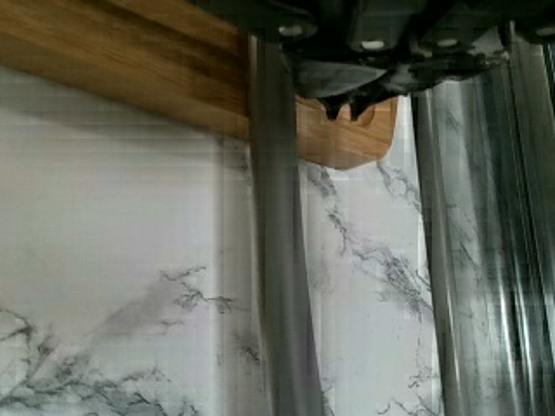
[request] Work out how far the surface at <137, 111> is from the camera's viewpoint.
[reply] approximately 194 millimeters
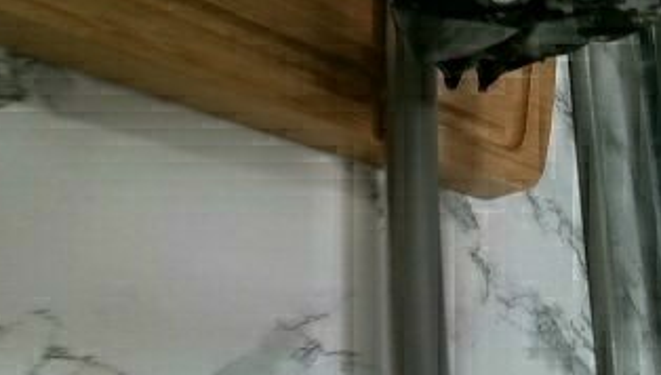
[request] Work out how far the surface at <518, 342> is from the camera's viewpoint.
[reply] approximately 261 millimeters
